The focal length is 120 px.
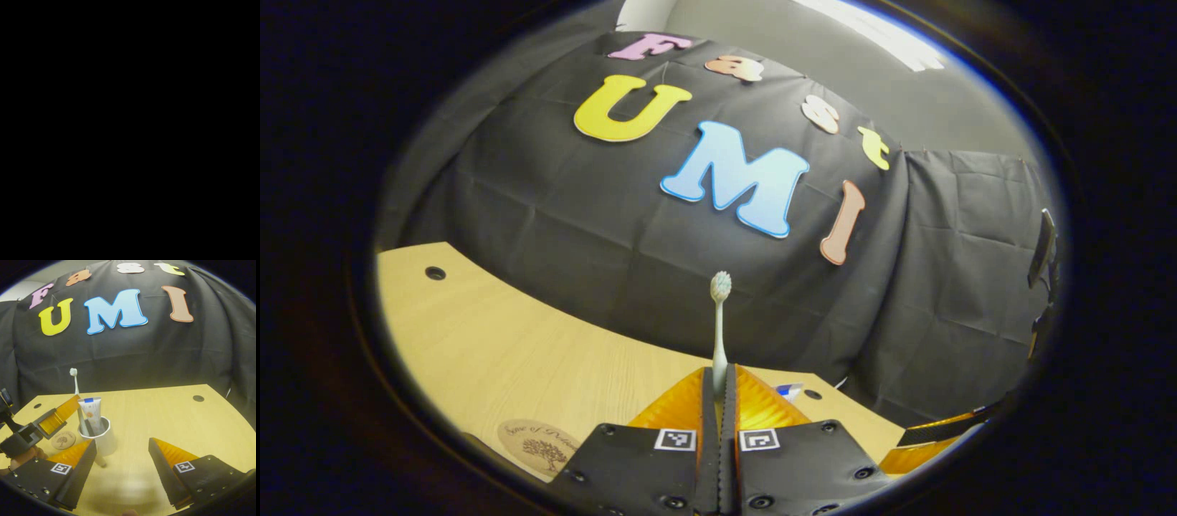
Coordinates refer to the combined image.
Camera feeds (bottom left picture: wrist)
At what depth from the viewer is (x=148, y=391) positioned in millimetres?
537

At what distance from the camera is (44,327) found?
1.794 ft

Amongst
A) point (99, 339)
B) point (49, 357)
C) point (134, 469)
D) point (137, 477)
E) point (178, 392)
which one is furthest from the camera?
point (49, 357)

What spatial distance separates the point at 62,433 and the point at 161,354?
1.968ft

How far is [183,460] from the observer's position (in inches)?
3.04

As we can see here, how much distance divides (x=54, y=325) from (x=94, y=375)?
0.519m

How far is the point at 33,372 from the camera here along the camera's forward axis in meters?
0.671

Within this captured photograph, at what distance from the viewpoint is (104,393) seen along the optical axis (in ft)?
1.841

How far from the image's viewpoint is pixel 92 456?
0.110 meters

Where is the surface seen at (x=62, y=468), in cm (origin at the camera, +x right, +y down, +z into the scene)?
(-5.1, 7.1, 5.6)

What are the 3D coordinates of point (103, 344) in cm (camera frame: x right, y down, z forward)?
(-13.1, -26.9, 57.6)

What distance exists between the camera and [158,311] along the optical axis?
454mm

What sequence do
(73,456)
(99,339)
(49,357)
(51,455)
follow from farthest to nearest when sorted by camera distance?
(49,357), (99,339), (51,455), (73,456)

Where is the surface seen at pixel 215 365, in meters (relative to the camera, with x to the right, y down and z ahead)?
(0.550, -0.161, 0.543)

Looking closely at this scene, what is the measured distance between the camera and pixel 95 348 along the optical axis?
58.9 centimetres

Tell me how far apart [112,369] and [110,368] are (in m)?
0.017

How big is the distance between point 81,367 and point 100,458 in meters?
0.600

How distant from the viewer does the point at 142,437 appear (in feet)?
0.933

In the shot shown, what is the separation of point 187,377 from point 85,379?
2.005 feet

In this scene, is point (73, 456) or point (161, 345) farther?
point (161, 345)

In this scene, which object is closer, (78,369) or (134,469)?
(134,469)

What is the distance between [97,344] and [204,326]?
63.5cm

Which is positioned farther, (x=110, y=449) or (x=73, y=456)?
(x=110, y=449)
